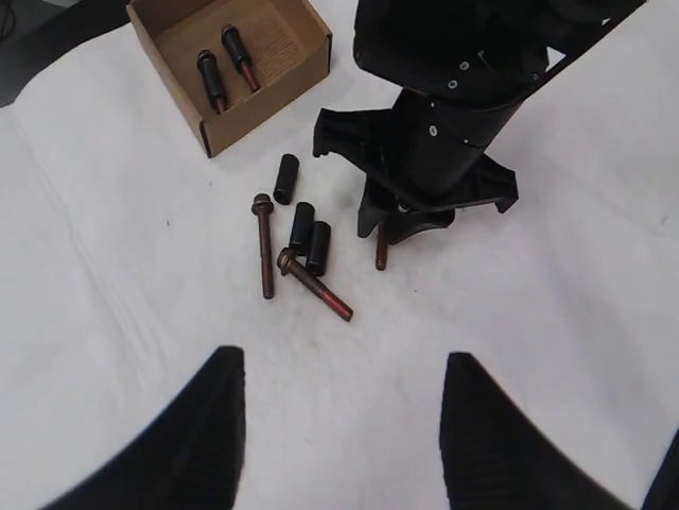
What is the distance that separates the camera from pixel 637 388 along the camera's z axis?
0.344 metres

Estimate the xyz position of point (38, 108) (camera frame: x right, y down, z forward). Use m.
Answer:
(-0.261, -0.107, 0.458)

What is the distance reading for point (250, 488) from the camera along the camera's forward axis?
313 millimetres

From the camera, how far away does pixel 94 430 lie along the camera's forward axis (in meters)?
0.333

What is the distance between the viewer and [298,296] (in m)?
0.373

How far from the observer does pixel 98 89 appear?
1.536ft

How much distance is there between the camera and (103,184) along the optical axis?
0.422 meters

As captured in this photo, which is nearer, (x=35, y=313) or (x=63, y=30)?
(x=35, y=313)

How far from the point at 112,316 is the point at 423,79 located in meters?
0.273

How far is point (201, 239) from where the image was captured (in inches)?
15.67

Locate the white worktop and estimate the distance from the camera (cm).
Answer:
[128,320], 36.8 cm

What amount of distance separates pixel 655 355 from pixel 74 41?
54.6 cm

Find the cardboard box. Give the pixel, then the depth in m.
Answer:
(266, 106), 0.440 m

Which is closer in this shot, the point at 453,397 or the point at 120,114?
the point at 453,397

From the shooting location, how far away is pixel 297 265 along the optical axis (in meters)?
0.376

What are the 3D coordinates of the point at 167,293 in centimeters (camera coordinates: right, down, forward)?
(-12.4, 4.3, 37.7)

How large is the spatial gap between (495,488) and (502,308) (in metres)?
0.299

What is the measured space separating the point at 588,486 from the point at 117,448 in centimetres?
32.0

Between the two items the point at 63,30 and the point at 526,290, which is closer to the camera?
the point at 526,290
